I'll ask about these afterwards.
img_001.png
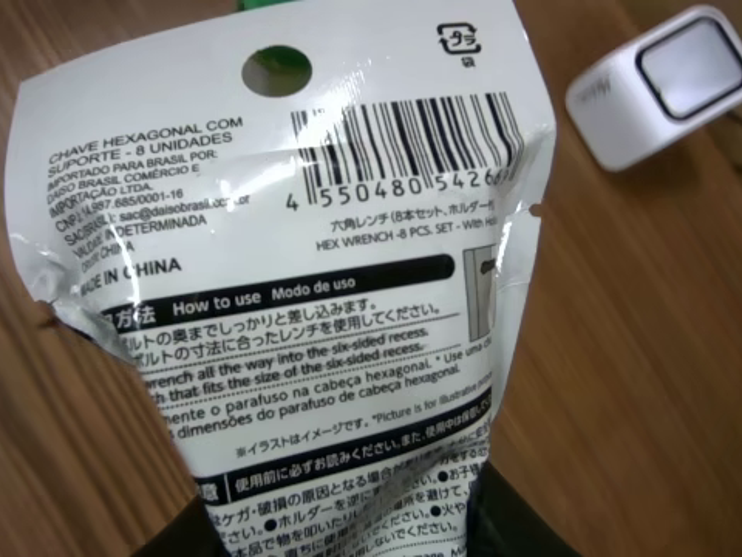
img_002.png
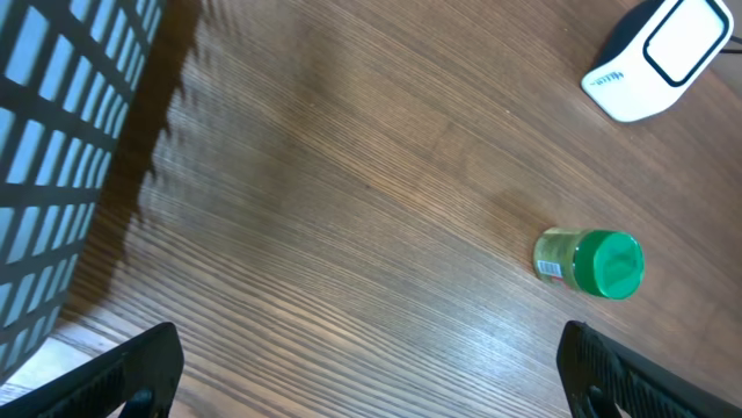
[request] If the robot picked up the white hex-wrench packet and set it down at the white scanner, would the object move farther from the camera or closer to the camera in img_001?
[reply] Farther.
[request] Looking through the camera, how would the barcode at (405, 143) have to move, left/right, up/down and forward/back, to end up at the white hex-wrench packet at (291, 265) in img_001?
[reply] Left 1.4 centimeters, down 1.6 centimeters, back 0.4 centimeters.
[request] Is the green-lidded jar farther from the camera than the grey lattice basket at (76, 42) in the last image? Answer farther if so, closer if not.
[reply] Farther.
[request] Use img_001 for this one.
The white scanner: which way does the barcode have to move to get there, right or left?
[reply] Right.
